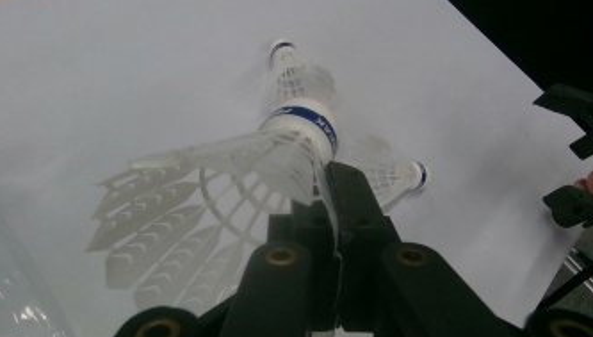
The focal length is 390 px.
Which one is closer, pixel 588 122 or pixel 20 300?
pixel 20 300

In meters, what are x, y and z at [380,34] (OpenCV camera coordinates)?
(0.096, -0.154, 0.447)

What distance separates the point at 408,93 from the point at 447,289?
0.39 metres

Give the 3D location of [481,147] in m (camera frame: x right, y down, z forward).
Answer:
(0.200, -0.023, 0.421)

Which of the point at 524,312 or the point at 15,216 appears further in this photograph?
the point at 524,312

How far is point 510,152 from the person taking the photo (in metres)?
0.43

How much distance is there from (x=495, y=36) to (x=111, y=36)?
1.633ft

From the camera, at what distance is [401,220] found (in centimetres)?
35.2

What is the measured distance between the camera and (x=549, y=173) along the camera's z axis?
43.3 cm

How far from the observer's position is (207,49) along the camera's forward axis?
364mm

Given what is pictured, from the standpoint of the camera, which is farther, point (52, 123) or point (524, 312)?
point (524, 312)

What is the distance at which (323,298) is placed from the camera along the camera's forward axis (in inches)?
3.22

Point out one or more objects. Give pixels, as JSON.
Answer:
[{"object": "shuttlecock", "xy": [266, 148]}]

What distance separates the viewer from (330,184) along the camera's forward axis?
0.364 feet

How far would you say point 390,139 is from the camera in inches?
15.28

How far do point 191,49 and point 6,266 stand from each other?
22.8 cm

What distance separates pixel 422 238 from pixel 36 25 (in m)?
0.38

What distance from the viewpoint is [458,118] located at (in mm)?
428
